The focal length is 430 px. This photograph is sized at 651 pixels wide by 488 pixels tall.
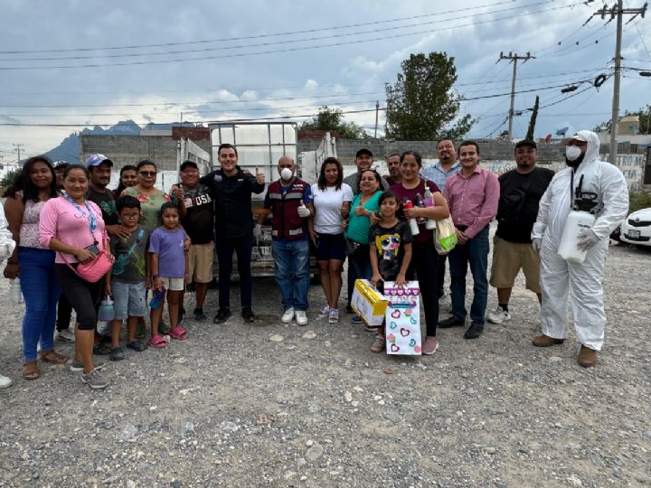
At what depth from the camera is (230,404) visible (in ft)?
9.67

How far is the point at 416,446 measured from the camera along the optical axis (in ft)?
8.29

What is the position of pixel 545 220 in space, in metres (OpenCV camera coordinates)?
(1.96, -0.21, 3.94)

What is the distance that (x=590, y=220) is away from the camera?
11.3 ft

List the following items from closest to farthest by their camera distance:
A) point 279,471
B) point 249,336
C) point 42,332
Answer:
point 279,471 → point 42,332 → point 249,336

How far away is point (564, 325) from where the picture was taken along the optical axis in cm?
392

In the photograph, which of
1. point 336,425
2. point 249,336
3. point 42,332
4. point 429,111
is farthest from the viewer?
point 429,111

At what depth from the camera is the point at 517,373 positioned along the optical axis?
3.46 meters

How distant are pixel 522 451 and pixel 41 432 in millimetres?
2867

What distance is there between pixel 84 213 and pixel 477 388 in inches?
125

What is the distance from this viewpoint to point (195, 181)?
169 inches

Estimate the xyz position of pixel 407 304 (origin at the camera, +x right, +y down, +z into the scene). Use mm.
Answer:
(681, 504, 3642)

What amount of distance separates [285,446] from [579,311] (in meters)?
2.67

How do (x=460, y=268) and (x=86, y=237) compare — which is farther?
(x=460, y=268)

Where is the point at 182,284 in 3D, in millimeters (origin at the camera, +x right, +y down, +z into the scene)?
(-1349, 378, 3980)

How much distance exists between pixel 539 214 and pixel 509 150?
1622cm

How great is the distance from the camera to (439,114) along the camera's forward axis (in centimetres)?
2642

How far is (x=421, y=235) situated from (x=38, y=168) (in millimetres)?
3123

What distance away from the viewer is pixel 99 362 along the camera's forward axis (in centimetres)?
351

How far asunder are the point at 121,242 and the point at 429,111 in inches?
1005

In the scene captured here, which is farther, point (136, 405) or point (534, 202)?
point (534, 202)

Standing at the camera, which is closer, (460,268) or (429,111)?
(460,268)

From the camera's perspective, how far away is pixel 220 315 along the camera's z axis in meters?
4.56
